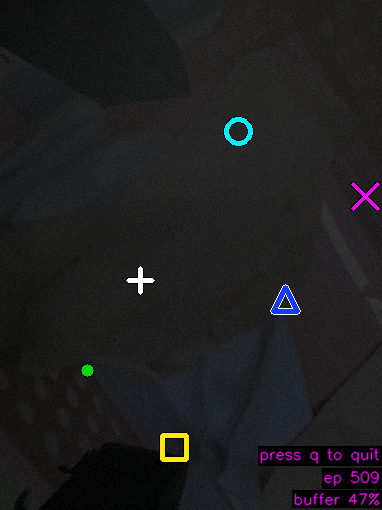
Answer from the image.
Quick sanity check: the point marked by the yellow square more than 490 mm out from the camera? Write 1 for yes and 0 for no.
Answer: 0
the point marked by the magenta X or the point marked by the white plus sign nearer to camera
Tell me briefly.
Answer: The closer one is the point marked by the white plus sign.
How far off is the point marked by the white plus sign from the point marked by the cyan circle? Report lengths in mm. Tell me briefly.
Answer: Approximately 94 mm.
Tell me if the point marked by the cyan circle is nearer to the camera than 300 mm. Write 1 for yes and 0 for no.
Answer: 1
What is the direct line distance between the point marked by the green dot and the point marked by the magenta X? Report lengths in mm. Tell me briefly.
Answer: Best guess: 177 mm.
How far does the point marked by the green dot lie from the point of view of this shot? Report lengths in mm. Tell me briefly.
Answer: About 197 mm.
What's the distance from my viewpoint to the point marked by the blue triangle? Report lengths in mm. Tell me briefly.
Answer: Somewhere near 196 mm.
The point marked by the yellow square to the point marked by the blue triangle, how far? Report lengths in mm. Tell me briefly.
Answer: Somewhere around 98 mm.
